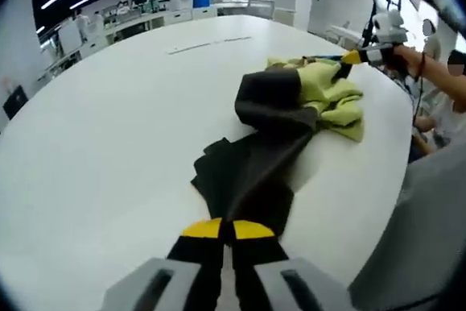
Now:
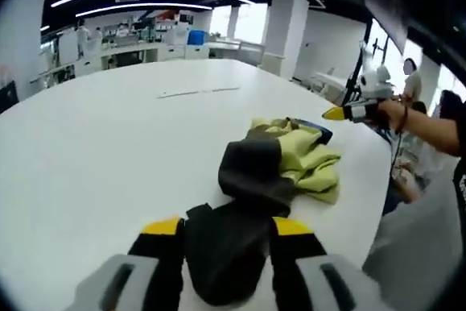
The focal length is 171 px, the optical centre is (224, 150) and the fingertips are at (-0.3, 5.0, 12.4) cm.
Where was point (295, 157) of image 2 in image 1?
[317, 87]
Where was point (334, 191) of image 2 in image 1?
[359, 126]
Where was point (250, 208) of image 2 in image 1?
[272, 134]
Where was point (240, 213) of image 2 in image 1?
[261, 141]
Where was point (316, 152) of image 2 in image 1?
[338, 86]
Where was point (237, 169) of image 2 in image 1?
[255, 100]
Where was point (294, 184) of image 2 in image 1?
[318, 115]
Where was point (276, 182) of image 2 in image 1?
[299, 110]
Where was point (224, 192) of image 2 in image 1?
[242, 122]
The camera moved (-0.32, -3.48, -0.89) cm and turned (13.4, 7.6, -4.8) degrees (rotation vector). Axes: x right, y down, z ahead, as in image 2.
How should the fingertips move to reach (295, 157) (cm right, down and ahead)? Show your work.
Match in image 1: (317, 87)
Lens distortion: too large to triangulate
Estimated depth: about 22.3 cm
Right of the camera: about 9.9 cm
Down from the camera: about 1.0 cm
Offset = (right, down, depth) - fingertips = (9.9, 1.0, 22.3) - (-0.3, 5.0, 12.4) = (10.2, -4.0, 9.9) cm
Is that point where the fingertips would close? no
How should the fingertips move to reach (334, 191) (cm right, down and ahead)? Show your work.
Match in image 1: (359, 126)
Lens distortion: too large to triangulate
Estimated depth: about 22.6 cm
Right of the camera: about 17.5 cm
Down from the camera: about 6.5 cm
Offset = (right, down, depth) - fingertips = (17.5, 6.5, 22.6) - (-0.3, 5.0, 12.4) = (17.8, 1.5, 10.2) cm
Is that point where the fingertips would close? no
